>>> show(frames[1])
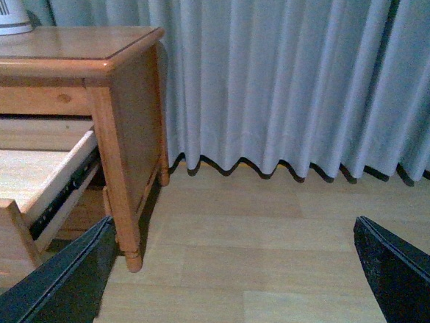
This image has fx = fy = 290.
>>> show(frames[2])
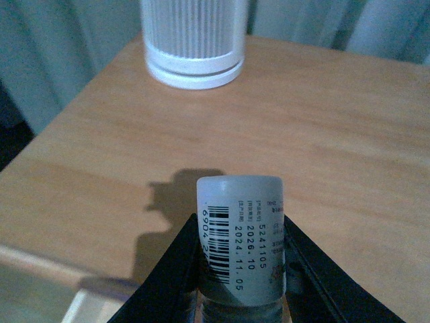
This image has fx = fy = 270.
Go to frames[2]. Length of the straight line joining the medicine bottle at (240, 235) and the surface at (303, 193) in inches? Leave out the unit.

6.7

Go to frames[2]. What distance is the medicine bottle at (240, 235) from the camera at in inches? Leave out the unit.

3.1

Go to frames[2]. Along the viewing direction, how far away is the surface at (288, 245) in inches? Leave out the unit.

3.3

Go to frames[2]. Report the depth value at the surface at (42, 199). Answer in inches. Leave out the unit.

8.5

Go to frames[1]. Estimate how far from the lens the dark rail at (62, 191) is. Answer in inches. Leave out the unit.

15.9

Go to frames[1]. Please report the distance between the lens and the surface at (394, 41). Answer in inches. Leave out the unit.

30.0

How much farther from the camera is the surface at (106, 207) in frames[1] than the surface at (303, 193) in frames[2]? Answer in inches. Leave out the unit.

13.3

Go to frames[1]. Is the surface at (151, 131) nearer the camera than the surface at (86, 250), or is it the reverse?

surface at (86, 250)

